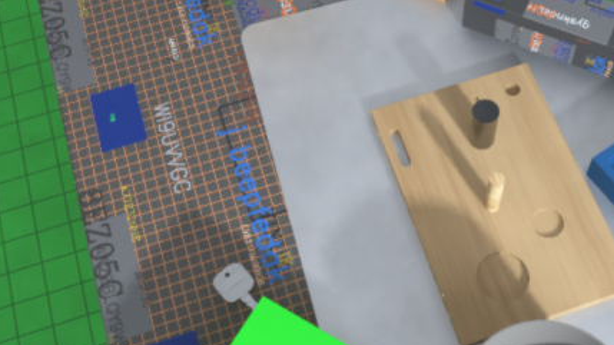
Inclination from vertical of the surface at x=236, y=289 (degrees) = 89
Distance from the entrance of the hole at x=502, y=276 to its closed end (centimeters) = 0.5
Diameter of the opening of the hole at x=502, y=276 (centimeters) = 4.0
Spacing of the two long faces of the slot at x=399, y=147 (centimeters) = 0.9
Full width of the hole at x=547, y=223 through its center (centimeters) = 2.5
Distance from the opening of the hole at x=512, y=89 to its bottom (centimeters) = 0.8
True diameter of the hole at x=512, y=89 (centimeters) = 1.2
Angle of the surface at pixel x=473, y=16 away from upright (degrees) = 0
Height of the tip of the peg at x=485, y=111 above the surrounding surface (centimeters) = 4.4
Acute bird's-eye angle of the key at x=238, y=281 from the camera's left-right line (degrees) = 51
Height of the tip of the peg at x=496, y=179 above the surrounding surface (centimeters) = 4.7
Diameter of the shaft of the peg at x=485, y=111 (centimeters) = 2.1
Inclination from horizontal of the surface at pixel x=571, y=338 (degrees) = 89
